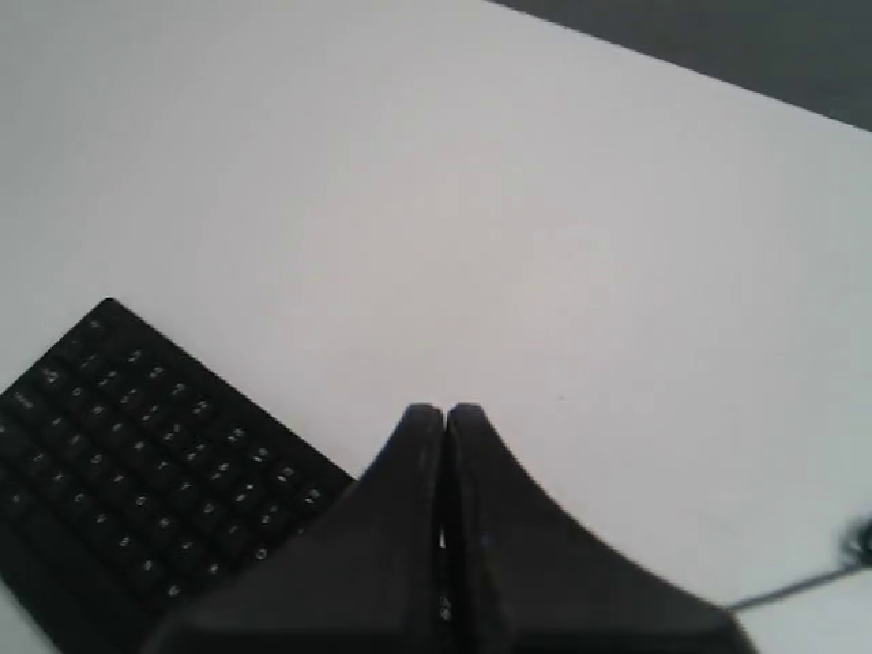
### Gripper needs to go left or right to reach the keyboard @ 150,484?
Left

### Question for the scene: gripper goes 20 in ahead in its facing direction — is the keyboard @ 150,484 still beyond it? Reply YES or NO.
NO

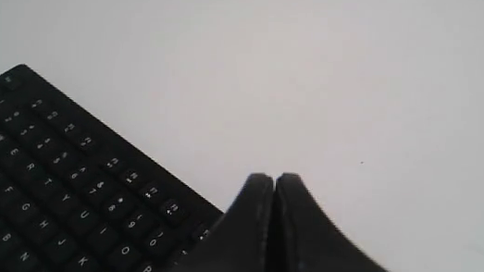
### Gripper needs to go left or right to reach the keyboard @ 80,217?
Left

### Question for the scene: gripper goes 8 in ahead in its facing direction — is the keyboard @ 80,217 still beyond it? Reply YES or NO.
NO

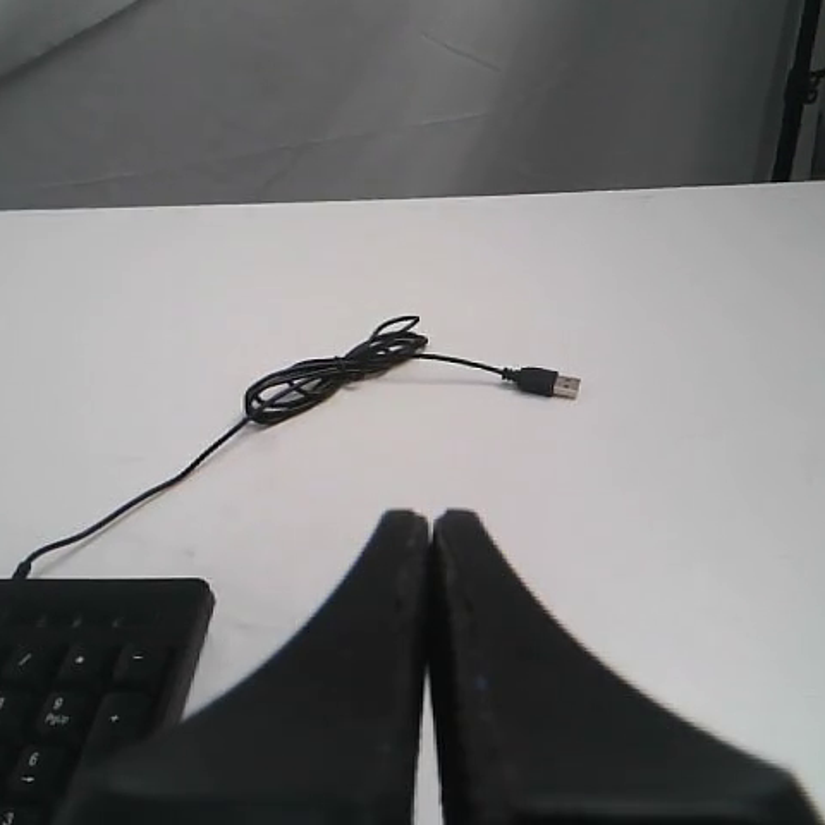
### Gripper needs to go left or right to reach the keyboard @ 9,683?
Left

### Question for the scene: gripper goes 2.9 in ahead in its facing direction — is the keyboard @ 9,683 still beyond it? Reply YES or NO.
YES

